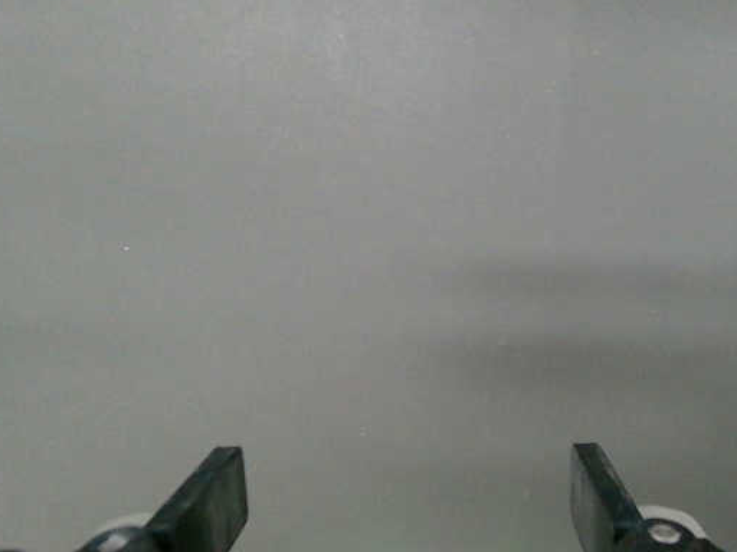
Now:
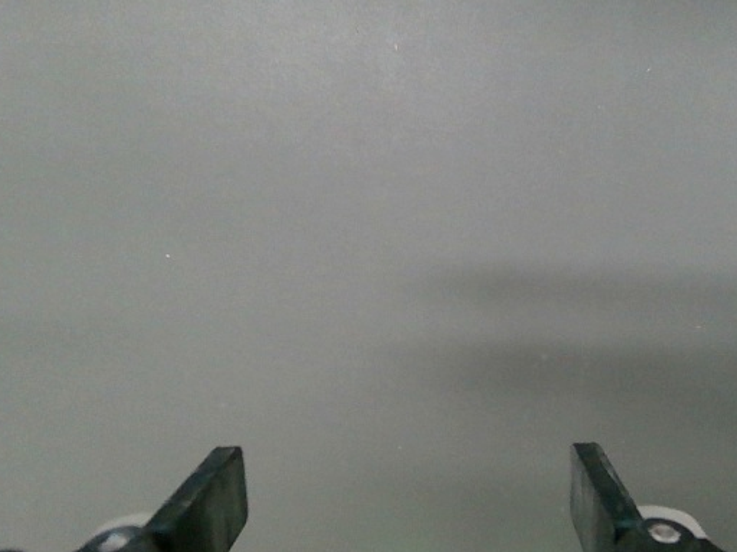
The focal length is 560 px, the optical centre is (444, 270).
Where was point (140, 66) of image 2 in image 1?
[90, 61]
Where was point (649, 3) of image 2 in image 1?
out of view
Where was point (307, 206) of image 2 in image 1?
[259, 196]
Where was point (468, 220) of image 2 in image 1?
[419, 208]
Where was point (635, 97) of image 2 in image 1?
[582, 80]
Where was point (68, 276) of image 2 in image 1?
[28, 270]
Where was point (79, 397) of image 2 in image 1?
[45, 390]
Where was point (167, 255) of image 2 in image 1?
[125, 247]
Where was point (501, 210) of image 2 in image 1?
[452, 197]
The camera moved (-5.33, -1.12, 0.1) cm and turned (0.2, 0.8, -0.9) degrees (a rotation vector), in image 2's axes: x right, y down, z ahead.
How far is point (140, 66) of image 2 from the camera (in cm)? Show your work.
Match in image 1: (90, 61)
Lens distortion: small
With the camera's turn undone = (90, 61) rotated by (-0.2, -0.8, 0.9) degrees = (83, 56)
Disparity in x = 83 - 140 = -57 px
Pixels from centre = 83 - 444 = -361 px
Depth = (focal length * move right - pixels from centre * move ahead) / disparity = (560 * (-5.33) - (-361) * 0.1) / (-57) = (-2984.8 - (-36.1)) / (-57) = -2948.7 / (-57) = 51.7 cm
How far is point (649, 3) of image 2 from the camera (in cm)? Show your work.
Match in image 1: out of view, so can't triangulate
Estimated depth ~ 48.5 cm
